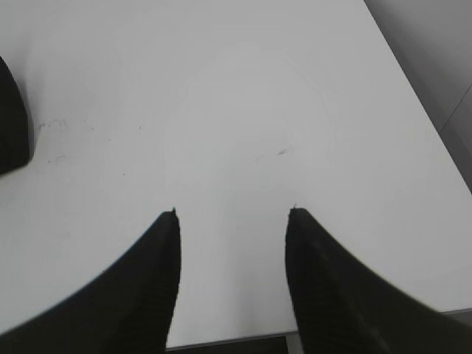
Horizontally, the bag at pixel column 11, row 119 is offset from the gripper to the left.
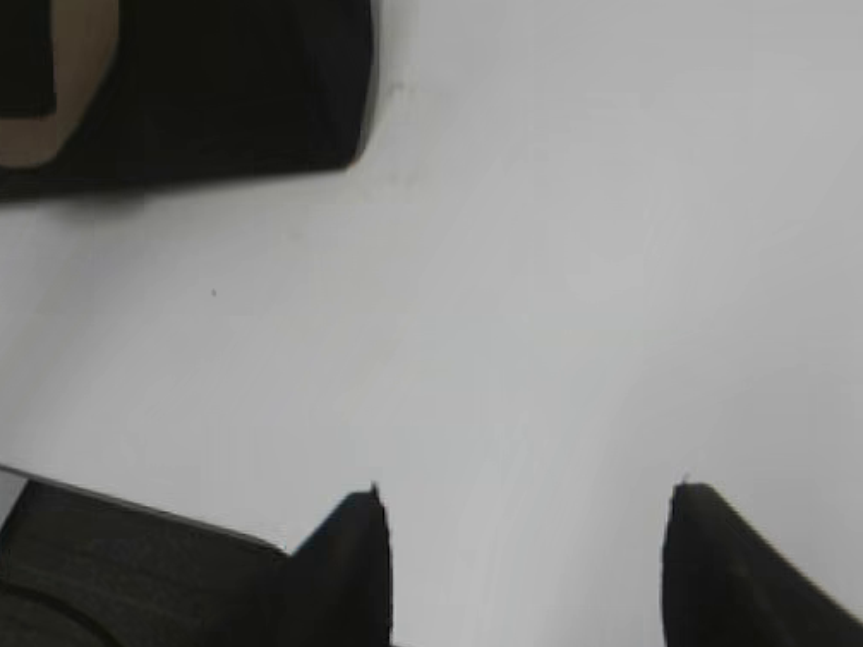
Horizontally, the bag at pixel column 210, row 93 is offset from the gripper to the left.
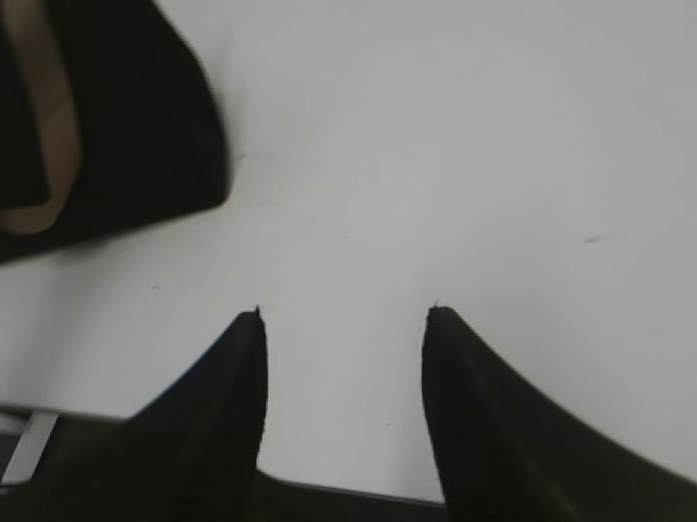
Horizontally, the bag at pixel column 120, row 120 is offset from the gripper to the left.
